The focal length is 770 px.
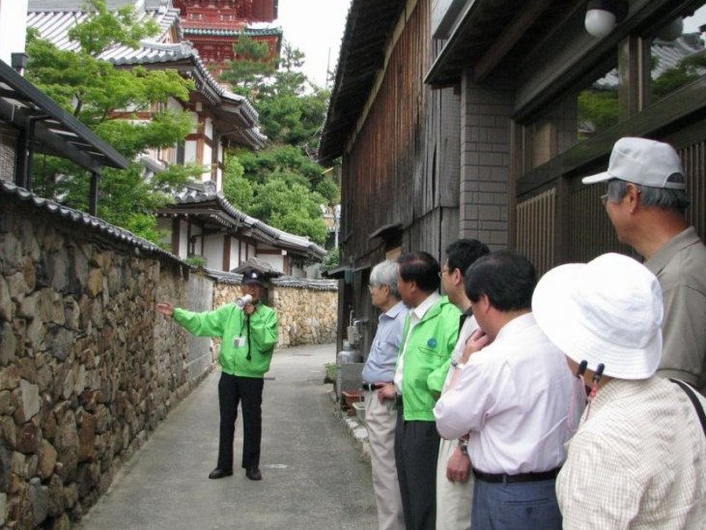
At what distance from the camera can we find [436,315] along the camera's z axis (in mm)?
4572

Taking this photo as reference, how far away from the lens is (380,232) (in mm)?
9743

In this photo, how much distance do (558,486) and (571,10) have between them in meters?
3.55

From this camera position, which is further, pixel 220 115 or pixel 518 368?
pixel 220 115

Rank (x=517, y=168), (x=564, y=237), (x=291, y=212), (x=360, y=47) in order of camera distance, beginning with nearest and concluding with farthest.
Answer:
(x=564, y=237)
(x=517, y=168)
(x=360, y=47)
(x=291, y=212)

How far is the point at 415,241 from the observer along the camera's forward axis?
26.9ft

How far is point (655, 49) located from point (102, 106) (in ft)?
29.7

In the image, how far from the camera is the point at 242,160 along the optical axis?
111 feet

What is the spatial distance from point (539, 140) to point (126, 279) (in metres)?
4.49

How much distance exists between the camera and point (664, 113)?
3.51m

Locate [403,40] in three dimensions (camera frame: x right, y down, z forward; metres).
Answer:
(0.60, -2.68, 9.16)

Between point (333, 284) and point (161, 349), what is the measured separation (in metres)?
22.3

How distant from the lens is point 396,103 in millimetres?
9567

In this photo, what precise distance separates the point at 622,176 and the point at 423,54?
5382mm

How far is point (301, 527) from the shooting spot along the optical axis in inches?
243

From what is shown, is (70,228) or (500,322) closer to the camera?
(500,322)

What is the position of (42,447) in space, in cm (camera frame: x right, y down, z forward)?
(-203, 119, 496)

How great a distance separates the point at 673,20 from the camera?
3664 millimetres

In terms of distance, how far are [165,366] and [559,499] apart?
32.2 feet

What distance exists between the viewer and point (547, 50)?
5.25 meters

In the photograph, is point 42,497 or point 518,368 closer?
point 518,368

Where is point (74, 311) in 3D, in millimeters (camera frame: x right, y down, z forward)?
(-2118, 357, 5800)

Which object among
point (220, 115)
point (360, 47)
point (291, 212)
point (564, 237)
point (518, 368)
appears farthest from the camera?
point (291, 212)
